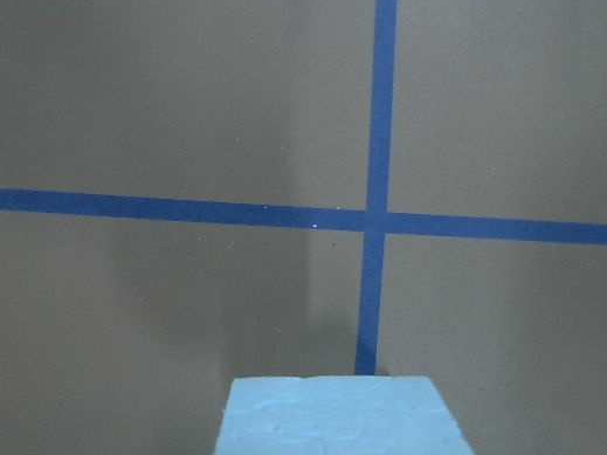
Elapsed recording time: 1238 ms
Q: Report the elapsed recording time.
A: 1238 ms
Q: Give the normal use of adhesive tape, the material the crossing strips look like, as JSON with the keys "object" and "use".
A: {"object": "adhesive tape", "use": "sticking things together or marking out lines on a surface"}
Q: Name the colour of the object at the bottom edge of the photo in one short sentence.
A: It is light blue.
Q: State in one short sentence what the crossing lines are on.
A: The crossing lines are on a flat, plain surface.
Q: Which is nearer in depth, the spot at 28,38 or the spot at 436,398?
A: the spot at 436,398
